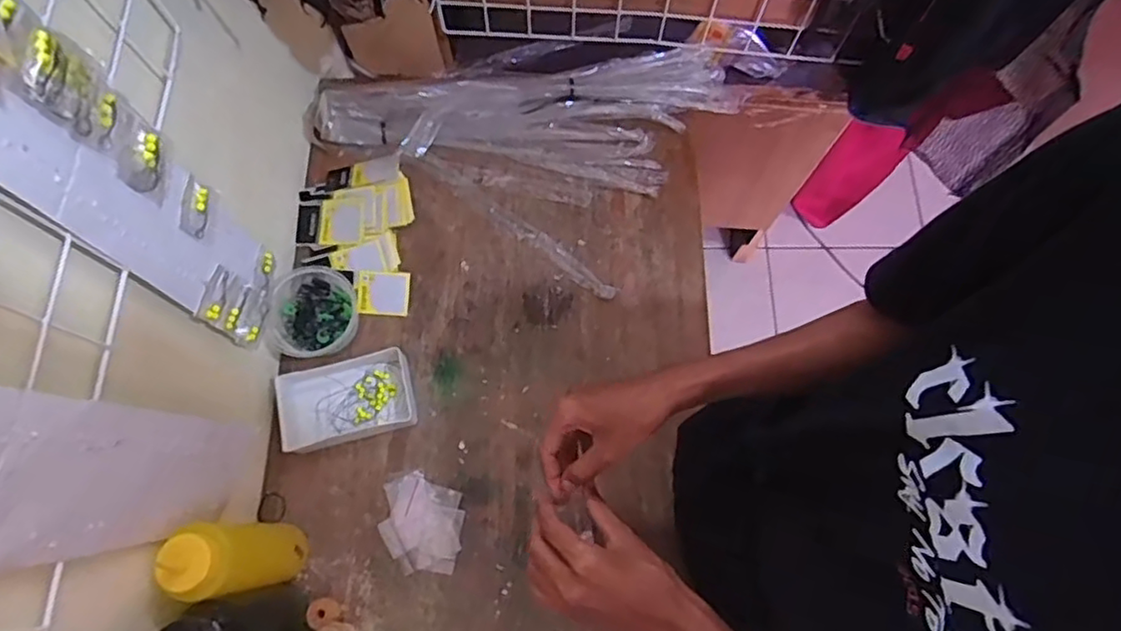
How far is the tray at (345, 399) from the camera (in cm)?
71.5
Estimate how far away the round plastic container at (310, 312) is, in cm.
72.7
